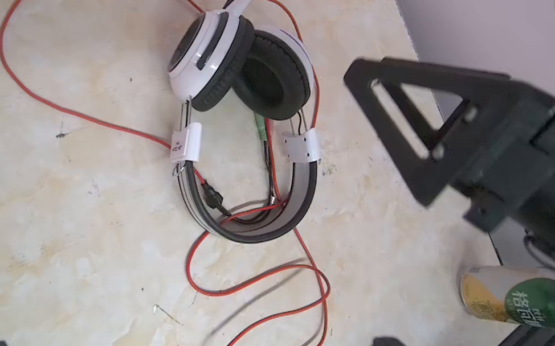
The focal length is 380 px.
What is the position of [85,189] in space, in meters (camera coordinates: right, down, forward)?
(-0.182, 0.015, 0.334)

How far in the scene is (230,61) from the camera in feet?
1.158

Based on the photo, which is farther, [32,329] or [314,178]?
[314,178]

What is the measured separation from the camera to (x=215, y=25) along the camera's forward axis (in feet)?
1.153

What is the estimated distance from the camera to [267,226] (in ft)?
1.388

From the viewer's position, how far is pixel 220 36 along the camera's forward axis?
34.8 cm

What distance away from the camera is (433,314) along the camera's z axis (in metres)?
0.576

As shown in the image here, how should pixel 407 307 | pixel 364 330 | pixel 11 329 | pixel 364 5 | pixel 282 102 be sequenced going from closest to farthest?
pixel 11 329 < pixel 282 102 < pixel 364 330 < pixel 407 307 < pixel 364 5

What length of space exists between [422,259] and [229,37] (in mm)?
400

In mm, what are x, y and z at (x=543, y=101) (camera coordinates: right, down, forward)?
(110, -30, 195)

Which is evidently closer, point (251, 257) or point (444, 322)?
point (251, 257)

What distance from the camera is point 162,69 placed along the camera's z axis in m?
0.404

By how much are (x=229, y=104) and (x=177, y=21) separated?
11.0 centimetres

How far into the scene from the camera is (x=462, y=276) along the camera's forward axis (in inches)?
24.47

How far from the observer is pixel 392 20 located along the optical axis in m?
0.660

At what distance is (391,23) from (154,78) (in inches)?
16.62

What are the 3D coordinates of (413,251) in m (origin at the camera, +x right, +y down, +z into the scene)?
(0.171, 0.095, 0.580)

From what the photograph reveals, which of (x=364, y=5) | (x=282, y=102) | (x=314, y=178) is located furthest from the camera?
(x=364, y=5)

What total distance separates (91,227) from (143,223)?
0.169ft

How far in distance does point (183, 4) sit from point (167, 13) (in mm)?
27

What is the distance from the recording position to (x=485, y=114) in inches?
7.94

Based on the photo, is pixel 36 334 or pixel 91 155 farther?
pixel 91 155

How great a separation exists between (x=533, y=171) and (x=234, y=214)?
271 millimetres
